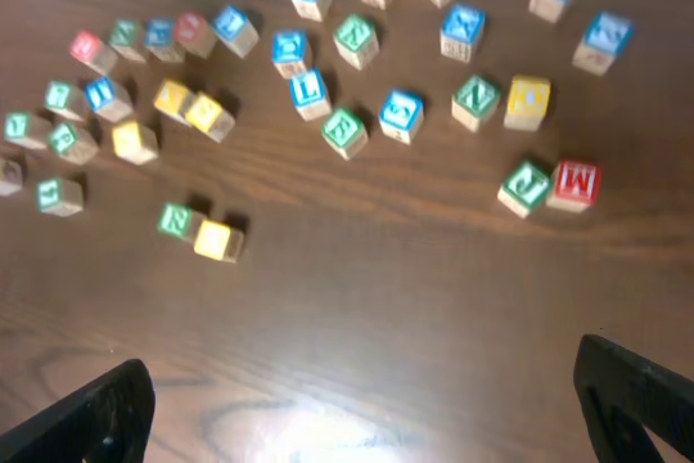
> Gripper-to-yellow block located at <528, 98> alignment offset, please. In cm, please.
right 14.8, up 2.7
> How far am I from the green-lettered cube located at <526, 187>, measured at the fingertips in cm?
28.8
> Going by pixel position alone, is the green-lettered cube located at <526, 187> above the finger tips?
yes
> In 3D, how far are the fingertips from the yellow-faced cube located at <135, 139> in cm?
41.4
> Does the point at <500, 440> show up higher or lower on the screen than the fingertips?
lower
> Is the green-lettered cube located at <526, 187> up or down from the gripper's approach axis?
down
